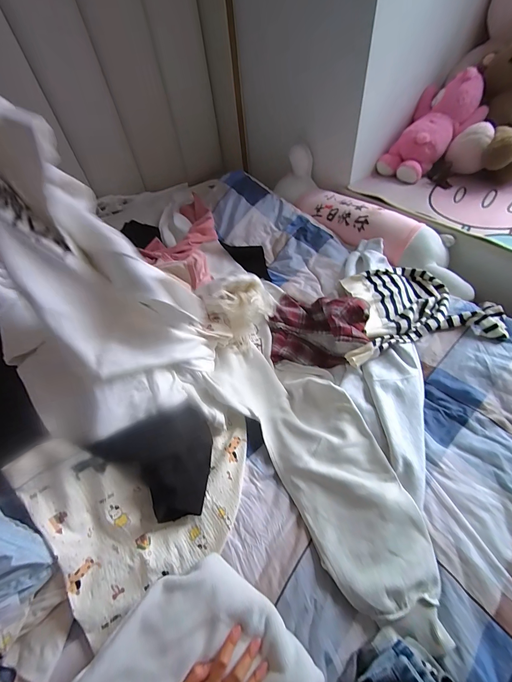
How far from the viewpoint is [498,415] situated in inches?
23.19

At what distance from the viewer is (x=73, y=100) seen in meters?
1.036

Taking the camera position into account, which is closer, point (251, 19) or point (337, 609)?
point (337, 609)

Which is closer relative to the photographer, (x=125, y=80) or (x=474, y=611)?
(x=474, y=611)

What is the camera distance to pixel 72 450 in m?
0.477

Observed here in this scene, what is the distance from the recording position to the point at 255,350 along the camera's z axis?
728 millimetres

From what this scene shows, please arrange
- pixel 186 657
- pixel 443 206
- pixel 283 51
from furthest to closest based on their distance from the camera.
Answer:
pixel 283 51, pixel 443 206, pixel 186 657

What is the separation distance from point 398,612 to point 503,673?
131 millimetres

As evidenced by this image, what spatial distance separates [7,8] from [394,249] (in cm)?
115.1

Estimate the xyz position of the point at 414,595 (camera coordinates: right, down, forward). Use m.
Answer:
(0.231, 0.373, 0.440)

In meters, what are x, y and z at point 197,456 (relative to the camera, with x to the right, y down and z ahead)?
(-0.104, 0.204, 0.532)

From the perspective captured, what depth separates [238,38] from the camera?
1.171m

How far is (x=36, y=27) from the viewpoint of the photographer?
78.9 centimetres

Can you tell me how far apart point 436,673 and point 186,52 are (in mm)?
1645

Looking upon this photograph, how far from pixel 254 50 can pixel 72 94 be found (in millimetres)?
722

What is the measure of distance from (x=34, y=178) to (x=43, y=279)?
0.125m

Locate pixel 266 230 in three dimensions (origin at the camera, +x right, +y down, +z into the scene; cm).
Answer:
(3.3, -36.1, 98.2)

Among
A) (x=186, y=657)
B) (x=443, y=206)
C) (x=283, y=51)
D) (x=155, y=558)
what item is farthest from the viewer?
(x=283, y=51)

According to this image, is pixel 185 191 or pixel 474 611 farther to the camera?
pixel 185 191

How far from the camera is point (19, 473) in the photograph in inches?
17.77

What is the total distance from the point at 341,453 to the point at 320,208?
2.497 ft

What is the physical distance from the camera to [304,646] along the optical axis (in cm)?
43.6

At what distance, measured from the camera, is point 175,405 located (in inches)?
21.56
